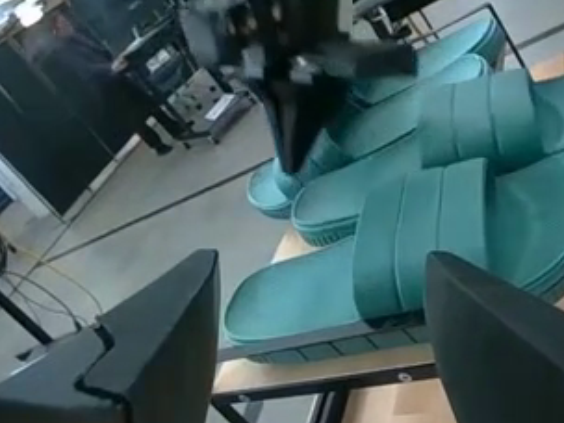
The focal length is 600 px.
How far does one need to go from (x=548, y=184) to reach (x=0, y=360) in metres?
3.648

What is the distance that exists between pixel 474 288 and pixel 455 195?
0.849ft

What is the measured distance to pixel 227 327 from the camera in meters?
0.428

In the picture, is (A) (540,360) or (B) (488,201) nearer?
(A) (540,360)

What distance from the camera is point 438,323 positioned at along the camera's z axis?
3.94 inches

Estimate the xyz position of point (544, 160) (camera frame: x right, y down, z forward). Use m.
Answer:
(0.154, -0.030, 0.354)

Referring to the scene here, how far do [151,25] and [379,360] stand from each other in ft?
15.519

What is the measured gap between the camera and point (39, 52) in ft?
16.777

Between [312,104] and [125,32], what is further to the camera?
[125,32]

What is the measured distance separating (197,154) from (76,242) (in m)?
1.243

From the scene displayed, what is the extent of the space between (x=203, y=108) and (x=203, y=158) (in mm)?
677

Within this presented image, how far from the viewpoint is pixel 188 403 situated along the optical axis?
0.083m

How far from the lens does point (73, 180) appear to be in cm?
541.0

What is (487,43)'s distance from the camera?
532mm

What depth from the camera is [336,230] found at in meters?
0.461

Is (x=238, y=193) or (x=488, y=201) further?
(x=238, y=193)

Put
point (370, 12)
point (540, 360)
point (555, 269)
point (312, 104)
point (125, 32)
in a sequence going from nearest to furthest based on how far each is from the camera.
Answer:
1. point (540, 360)
2. point (555, 269)
3. point (312, 104)
4. point (370, 12)
5. point (125, 32)

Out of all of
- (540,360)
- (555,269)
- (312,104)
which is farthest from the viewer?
(312,104)

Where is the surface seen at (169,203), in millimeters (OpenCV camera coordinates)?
(-807, -65, 4310)

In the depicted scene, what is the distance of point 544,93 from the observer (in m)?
0.430

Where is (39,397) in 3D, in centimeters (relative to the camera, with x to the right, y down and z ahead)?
(-2.3, 1.8, 5.8)

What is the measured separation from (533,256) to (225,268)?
8.977 feet

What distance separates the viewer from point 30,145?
5208 mm
